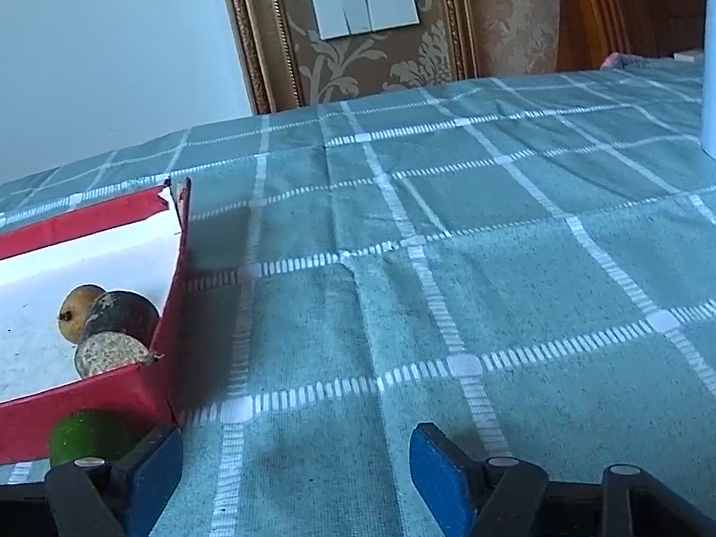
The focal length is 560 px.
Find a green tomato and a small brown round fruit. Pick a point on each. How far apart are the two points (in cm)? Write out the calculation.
Green tomato: pixel (85, 431), depth ≈ 17.6 cm
Small brown round fruit: pixel (68, 313), depth ≈ 25.7 cm
Gap in the image plane ≈ 5.5 cm
Depth gap = 25.7 − 17.6 = 8.1 cm
Distance = √(gap in the image plane² + depth gap²) = √(5.5² + 8.1²) = 9.8 cm
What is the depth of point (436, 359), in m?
0.211
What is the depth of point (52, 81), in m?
0.794
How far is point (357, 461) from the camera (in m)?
0.177
